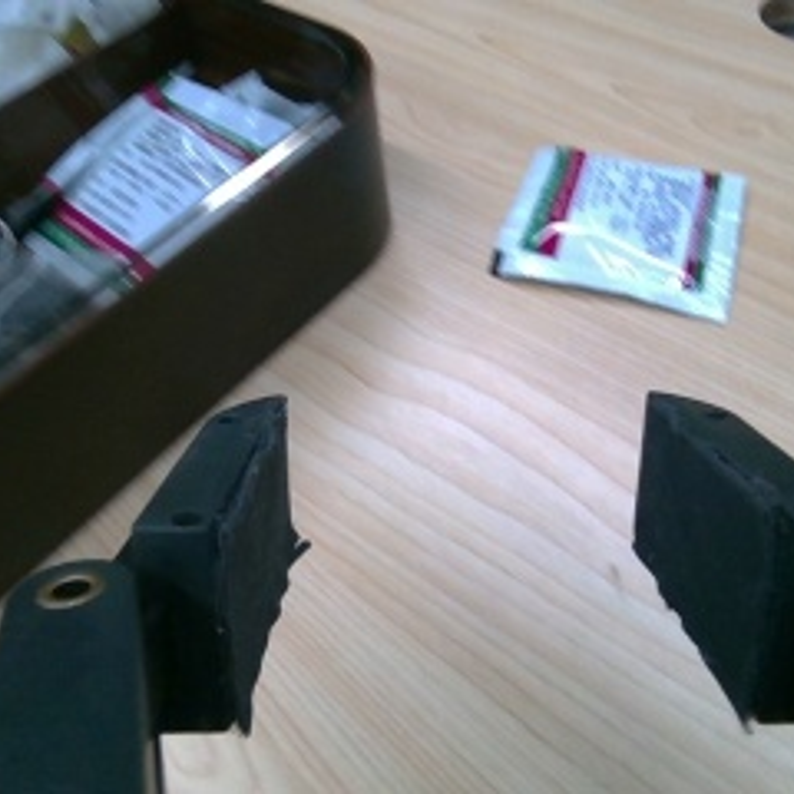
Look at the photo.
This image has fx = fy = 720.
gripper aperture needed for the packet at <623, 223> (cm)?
My estimate is 8.2 centimetres.
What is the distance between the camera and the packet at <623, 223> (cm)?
Roughly 26.4 centimetres from the viewpoint.
